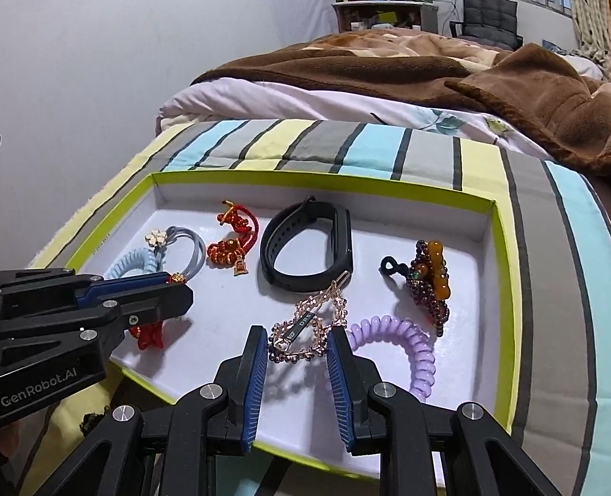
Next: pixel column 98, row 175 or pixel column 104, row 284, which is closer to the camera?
pixel column 104, row 284
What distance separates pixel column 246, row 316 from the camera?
6.1 inches
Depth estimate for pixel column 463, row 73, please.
19.6 inches
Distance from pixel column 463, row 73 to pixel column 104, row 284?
28.4 inches
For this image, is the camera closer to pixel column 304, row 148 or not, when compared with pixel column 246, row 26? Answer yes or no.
yes
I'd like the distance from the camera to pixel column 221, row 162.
11.2 inches
